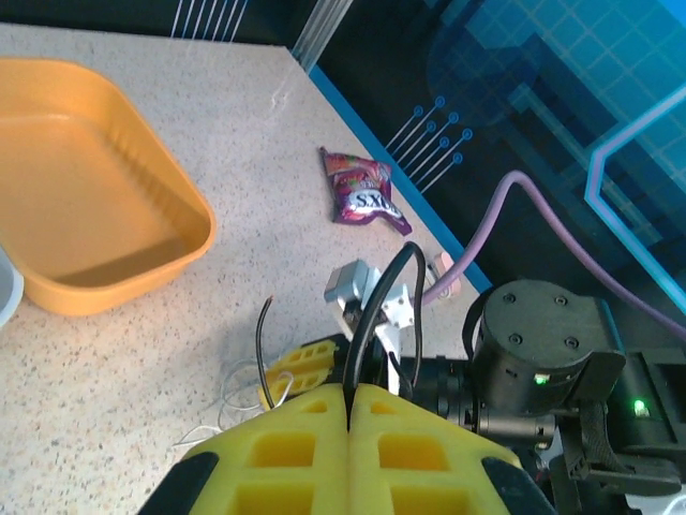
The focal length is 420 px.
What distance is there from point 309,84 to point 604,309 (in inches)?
26.17

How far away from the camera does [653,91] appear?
0.527 metres

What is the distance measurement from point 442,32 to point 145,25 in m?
0.448

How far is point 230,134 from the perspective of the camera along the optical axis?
0.570m

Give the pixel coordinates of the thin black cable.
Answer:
(412, 249)

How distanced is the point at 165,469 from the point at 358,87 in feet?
2.298

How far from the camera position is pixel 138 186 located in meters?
0.436

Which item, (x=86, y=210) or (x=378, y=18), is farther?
(x=378, y=18)

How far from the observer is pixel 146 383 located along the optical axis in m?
0.348

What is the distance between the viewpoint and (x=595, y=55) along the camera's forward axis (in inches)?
21.78

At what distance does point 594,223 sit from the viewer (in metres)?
0.615

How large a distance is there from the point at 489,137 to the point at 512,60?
116mm

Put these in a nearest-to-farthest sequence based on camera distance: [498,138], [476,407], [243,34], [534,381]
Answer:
[534,381]
[476,407]
[498,138]
[243,34]

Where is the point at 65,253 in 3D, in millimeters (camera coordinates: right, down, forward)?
(-244, -3, 364)

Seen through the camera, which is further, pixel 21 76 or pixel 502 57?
pixel 502 57

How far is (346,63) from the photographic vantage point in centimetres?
79.4

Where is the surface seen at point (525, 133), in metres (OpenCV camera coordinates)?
(0.280, -0.189, 0.636)

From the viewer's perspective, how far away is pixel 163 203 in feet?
1.402
